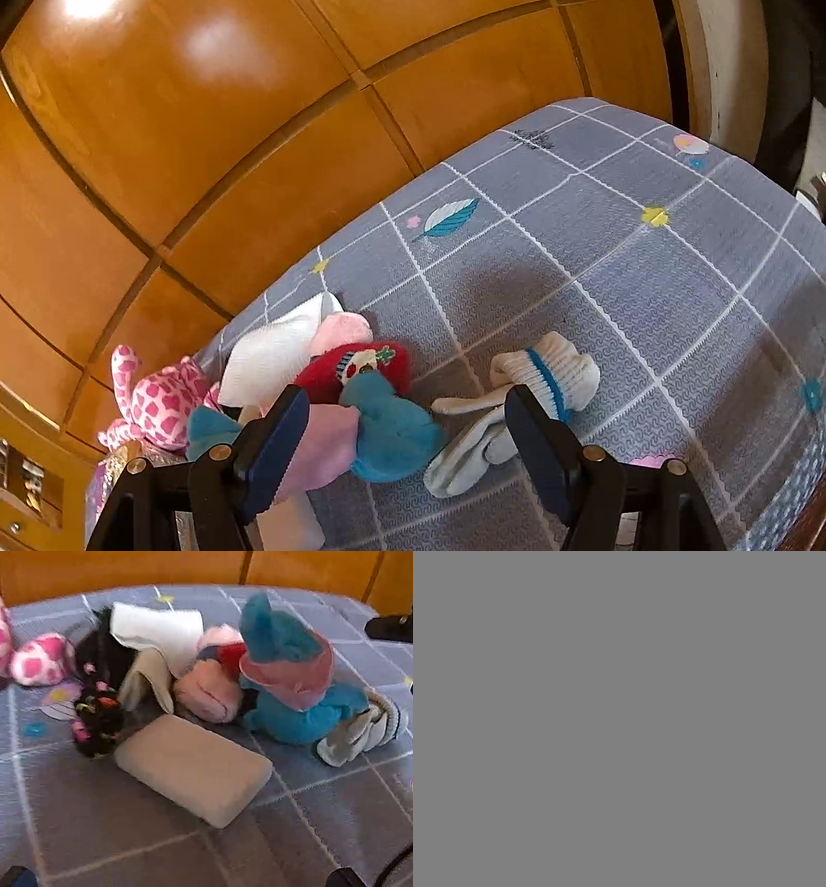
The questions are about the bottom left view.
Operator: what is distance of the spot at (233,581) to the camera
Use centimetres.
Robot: From the viewpoint of this photo, the spot at (233,581) is 56.5 centimetres away.
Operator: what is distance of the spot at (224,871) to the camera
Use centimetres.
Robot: From the viewpoint of this photo, the spot at (224,871) is 19.5 centimetres away.
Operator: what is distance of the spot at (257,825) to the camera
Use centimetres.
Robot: From the viewpoint of this photo, the spot at (257,825) is 22.5 centimetres away.
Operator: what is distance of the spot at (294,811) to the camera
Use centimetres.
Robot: From the viewpoint of this photo, the spot at (294,811) is 24.1 centimetres away.
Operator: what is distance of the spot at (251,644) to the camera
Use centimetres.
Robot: From the viewpoint of this photo, the spot at (251,644) is 21.7 centimetres away.
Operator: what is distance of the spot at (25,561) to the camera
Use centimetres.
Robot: From the viewpoint of this photo, the spot at (25,561) is 37.9 centimetres away.
